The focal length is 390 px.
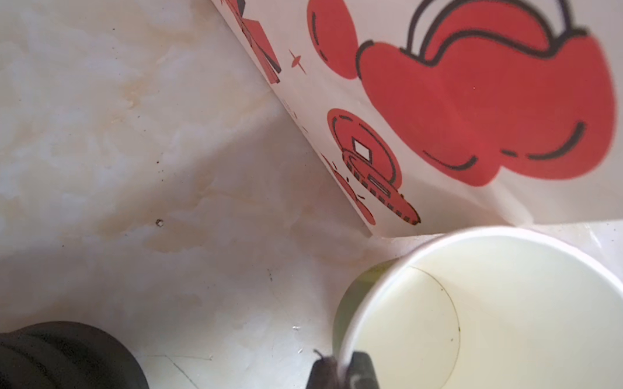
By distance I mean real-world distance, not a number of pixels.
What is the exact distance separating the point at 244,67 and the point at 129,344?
139 mm

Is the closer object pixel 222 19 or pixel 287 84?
pixel 287 84

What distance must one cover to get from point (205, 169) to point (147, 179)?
0.092 feet

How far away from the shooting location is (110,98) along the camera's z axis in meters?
0.202

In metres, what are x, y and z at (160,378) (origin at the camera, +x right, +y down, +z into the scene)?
(-0.069, 0.079, 0.196)

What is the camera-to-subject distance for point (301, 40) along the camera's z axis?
0.406ft

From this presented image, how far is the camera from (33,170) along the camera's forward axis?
0.645ft

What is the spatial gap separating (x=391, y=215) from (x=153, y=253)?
0.117m

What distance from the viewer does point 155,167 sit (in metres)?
0.202

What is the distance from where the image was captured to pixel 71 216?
7.75 inches

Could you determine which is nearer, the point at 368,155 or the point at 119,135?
the point at 368,155

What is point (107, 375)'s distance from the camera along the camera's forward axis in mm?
173

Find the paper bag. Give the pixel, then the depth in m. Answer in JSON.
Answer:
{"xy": [557, 36], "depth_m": 0.053}

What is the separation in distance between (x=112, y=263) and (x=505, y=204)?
0.178 meters

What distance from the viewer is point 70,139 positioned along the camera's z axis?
0.654 feet

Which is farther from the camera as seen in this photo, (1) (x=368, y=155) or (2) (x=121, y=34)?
(2) (x=121, y=34)

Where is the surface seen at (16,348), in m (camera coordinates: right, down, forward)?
(-0.112, 0.054, 0.163)

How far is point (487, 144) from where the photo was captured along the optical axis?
3.20 inches
